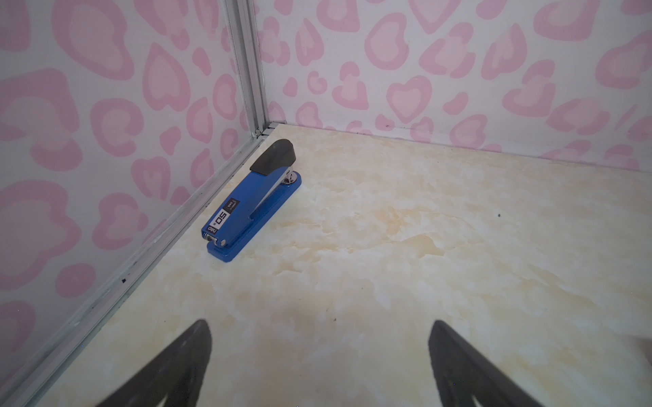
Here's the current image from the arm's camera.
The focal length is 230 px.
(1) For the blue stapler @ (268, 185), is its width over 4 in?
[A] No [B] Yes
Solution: A
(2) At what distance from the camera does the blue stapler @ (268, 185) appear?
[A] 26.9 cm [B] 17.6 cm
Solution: A
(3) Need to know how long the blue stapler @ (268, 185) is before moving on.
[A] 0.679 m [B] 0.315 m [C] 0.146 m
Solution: C
